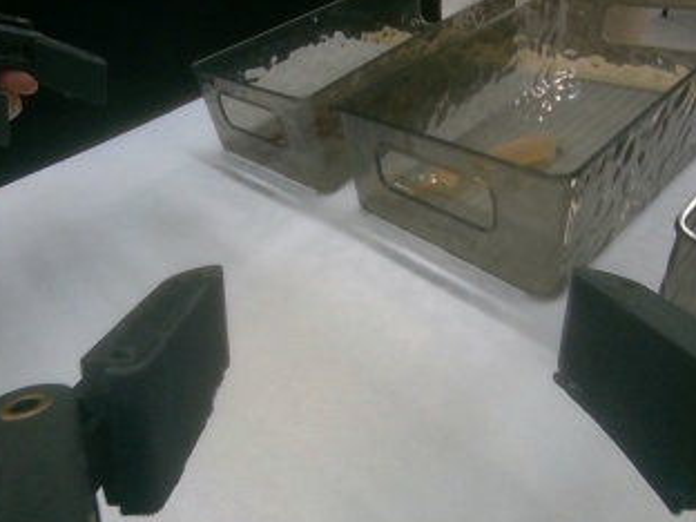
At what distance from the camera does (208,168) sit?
0.43 metres

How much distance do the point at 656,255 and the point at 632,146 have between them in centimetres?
6.8

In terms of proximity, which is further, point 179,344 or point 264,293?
point 264,293

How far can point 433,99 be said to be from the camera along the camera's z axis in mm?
348

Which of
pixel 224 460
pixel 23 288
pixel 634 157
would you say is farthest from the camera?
pixel 23 288

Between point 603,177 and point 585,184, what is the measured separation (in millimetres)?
18

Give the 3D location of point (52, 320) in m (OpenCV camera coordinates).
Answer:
(-0.191, 0.038, 0.312)

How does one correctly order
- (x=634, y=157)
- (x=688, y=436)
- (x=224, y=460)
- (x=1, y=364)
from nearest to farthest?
(x=688, y=436) < (x=224, y=460) < (x=634, y=157) < (x=1, y=364)

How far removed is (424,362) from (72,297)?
0.24 meters

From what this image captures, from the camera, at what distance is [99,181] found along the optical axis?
1.463 ft

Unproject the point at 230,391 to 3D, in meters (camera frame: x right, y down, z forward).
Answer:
(-0.059, 0.066, 0.244)

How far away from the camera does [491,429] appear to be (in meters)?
0.20

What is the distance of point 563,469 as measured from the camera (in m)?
0.19

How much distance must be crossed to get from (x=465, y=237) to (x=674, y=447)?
0.20 metres

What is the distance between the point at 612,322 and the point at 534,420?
139mm

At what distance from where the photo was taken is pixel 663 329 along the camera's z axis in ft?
0.24

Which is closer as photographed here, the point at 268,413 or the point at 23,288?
the point at 268,413

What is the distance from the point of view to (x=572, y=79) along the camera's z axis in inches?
16.69

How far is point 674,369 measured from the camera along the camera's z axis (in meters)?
0.07

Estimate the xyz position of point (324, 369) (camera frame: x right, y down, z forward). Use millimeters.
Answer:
(-12, 54, 244)

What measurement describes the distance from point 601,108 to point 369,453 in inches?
12.89

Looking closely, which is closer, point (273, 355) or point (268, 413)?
point (268, 413)

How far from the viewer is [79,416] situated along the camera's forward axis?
2.37 inches
